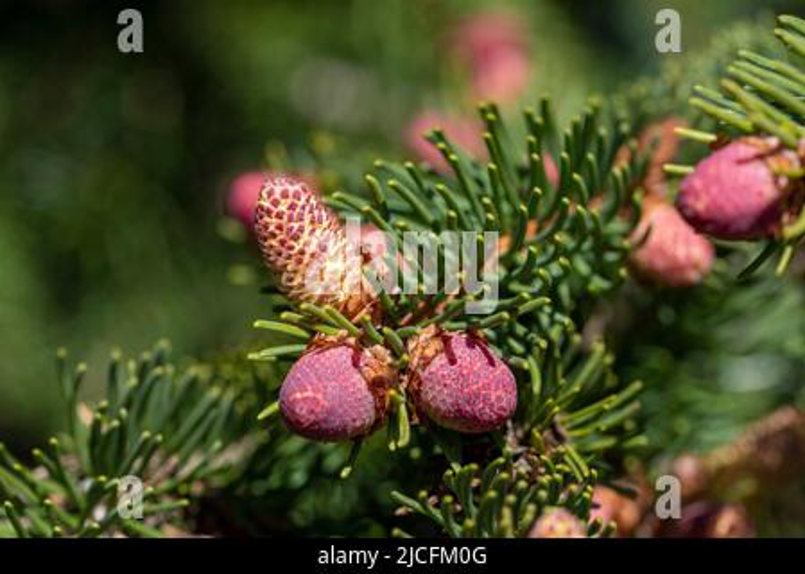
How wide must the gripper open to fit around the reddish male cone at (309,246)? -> 0.010 metres
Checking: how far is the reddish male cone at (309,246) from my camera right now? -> 0.201 metres
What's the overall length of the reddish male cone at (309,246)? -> 0.020 metres
